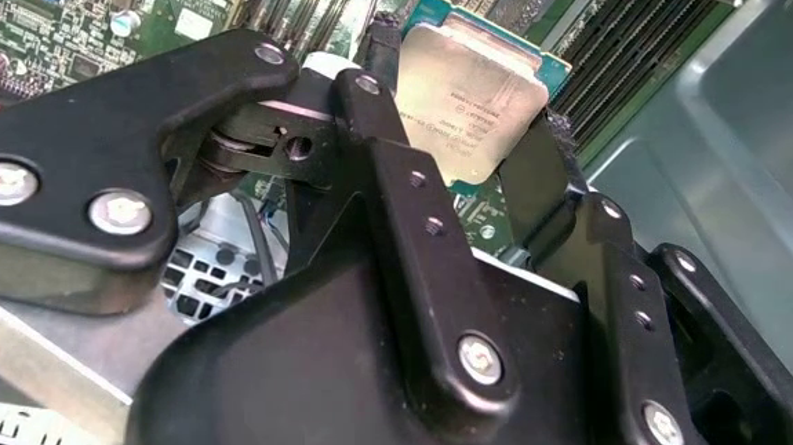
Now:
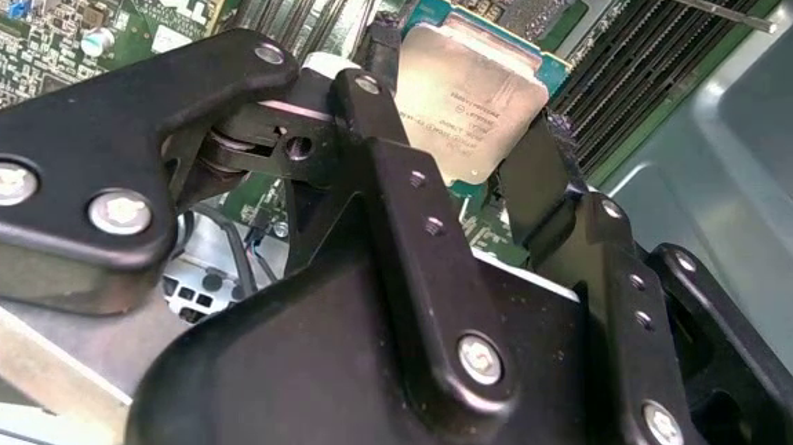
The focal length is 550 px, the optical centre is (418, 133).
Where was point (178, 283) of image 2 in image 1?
[193, 256]
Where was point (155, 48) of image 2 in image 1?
[178, 30]
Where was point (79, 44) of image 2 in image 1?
[108, 26]
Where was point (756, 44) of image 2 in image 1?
[734, 26]
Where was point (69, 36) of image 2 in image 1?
[99, 18]
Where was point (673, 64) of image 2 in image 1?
[658, 44]
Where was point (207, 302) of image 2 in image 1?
[221, 275]
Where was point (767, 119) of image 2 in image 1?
[742, 93]
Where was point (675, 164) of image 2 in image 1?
[660, 138]
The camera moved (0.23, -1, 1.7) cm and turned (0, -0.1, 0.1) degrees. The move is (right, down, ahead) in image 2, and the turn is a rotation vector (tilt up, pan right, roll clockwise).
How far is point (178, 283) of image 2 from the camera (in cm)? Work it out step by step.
Match in image 1: (193, 256)
Lens distortion: small
Corrected for the turn = (193, 256) rotated by (0, 0.1, -0.1) degrees = (194, 256)
Shift in y = 256 - 283 = -27 px
Pixels from centre = 256 - 133 = 123 px
Depth = (focal length × move down - pixels from centre × move ahead) / shift = (550 × (-1) - 123 × 1.7) / (-27) = (-550 - 209.1) / (-27) = -759.1 / (-27) = 28.1 cm
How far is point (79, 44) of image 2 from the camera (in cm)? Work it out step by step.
Match in image 1: (108, 26)
Lens distortion: small
Corrected for the turn = (108, 26) rotated by (0, 0.1, -0.1) degrees = (109, 27)
Shift in x = 109 - 79 = 30 px
Pixels from centre = 109 - 418 = -309 px
Depth = (focal length × move right - pixels from centre × move ahead) / shift = (550 × 0.23 - (-309) × 1.7) / 30 = (126.5 - (-525.3)) / 30 = 651.8 / 30 = 21.7 cm
